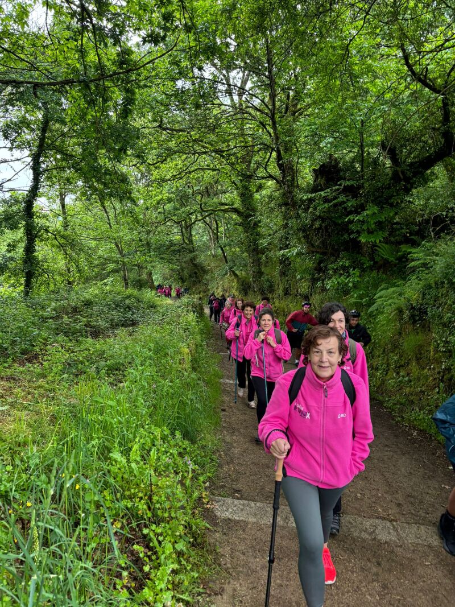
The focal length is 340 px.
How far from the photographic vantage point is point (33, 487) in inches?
96.5

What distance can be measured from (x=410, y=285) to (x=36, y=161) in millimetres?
12802

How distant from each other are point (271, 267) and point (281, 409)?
1605cm

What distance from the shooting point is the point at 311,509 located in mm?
2371

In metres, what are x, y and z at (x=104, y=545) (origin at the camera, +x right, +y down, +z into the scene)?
(-0.87, 1.72, 2.44)

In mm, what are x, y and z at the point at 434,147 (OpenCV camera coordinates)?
(5299, -3998, 8750)

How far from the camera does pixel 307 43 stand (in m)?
6.61

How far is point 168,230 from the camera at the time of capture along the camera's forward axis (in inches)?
1040

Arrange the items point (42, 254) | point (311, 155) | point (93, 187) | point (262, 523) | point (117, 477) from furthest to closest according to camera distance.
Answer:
point (42, 254)
point (311, 155)
point (93, 187)
point (262, 523)
point (117, 477)

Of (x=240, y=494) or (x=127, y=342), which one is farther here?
(x=127, y=342)

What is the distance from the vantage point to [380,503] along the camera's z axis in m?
4.20

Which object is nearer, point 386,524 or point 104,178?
point 386,524

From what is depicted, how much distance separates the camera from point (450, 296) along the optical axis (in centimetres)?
631

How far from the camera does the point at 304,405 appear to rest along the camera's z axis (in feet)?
8.24

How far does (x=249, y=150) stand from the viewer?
1331cm

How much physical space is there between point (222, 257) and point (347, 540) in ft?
79.6

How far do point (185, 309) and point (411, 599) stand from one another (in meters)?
12.8

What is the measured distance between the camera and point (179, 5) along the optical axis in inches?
201

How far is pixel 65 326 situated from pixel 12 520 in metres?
7.24

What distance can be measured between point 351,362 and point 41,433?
321cm

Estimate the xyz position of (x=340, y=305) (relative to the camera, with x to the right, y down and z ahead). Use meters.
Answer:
(1.24, 0.02, 3.73)

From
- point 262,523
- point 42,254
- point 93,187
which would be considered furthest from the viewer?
point 42,254

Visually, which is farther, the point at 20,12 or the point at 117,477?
the point at 20,12
